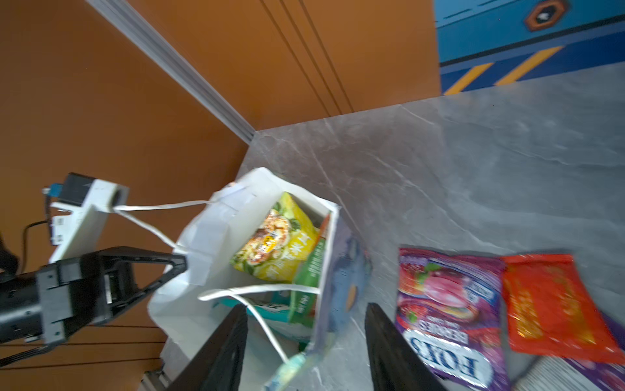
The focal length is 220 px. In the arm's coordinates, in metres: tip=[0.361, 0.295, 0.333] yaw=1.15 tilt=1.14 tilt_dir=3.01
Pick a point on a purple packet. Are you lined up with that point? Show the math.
Purple packet: pixel (450, 288)
Spot straight below the gripper: (415, 334)
Gap right in the image ≈ 0.058 m
Gap up in the image ≈ 0.049 m
Image right, in the arm's axes = (cos(yaw), sin(yaw)) = (cos(1.15), sin(1.15)) = (0.408, 0.913)
Image up, in the arm's axes = (-sin(yaw), cos(yaw)) = (-0.913, 0.408)
Move = gap right × image right + gap up × image up = 0.058 × (0.408, 0.913) + 0.049 × (-0.913, 0.408) = (-0.021, 0.073) m
Target = tip + move = (0.361, 0.295) + (-0.021, 0.073) = (0.340, 0.368) m
Length of the move = √((-0.021)² + 0.073²) = 0.076 m
Lined up (within 0.02 m)? 0.076 ≥ 0.02, so no
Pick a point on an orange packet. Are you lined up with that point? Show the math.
Orange packet: pixel (556, 325)
Spot straight below the gripper: (415, 334)
Gap right in the image ≈ 0.147 m
Gap up in the image ≈ 0.005 m
Image right, in the arm's axes = (cos(yaw), sin(yaw)) = (cos(1.15), sin(1.15)) = (0.408, 0.913)
Image up, in the arm's axes = (-sin(yaw), cos(yaw)) = (-0.913, 0.408)
Move = gap right × image right + gap up × image up = 0.147 × (0.408, 0.913) + 0.005 × (-0.913, 0.408) = (0.055, 0.136) m
Target = tip + move = (0.361, 0.295) + (0.055, 0.136) = (0.416, 0.431) m
Length of the move = √(0.055² + 0.136²) = 0.147 m
Lined up (within 0.02 m)? 0.147 ≥ 0.02, so no
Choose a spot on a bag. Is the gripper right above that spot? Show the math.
Bag: pixel (220, 230)
Spot straight below the gripper: (415, 334)
Gap right in the image ≈ -0.185 m
Gap up in the image ≈ 0.113 m
Image right, in the arm's axes = (cos(yaw), sin(yaw)) = (cos(1.15), sin(1.15)) = (0.408, 0.913)
Image up, in the arm's axes = (-sin(yaw), cos(yaw)) = (-0.913, 0.408)
Move = gap right × image right + gap up × image up = -0.185 × (0.408, 0.913) + 0.113 × (-0.913, 0.408) = (-0.179, -0.123) m
Target = tip + move = (0.361, 0.295) + (-0.179, -0.123) = (0.182, 0.172) m
Length of the move = √((-0.179)² + (-0.123)²) = 0.217 m
Lined up (within 0.02 m)? 0.217 ≥ 0.02, so no
